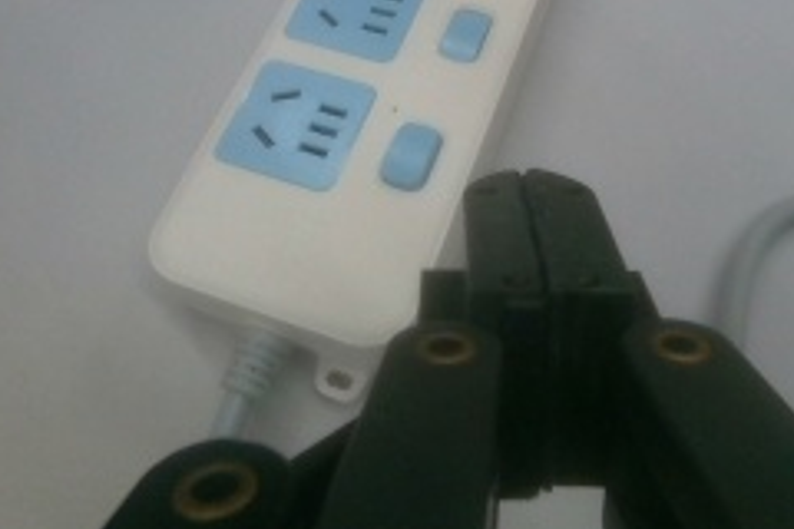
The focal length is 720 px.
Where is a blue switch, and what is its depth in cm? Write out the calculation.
Location: (415, 150)
Endpoints: (399, 186), (422, 127)
Size in pixels = √((422 - 399)² + (186 - 127)²) = 63 px
True size ≈ 1.7 cm
Depth = focal length × true size / size in pixels = 720 × 1.7 / 63 = 19.4 cm
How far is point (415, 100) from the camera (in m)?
0.194
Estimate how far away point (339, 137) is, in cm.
18.9
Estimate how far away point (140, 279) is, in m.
0.203
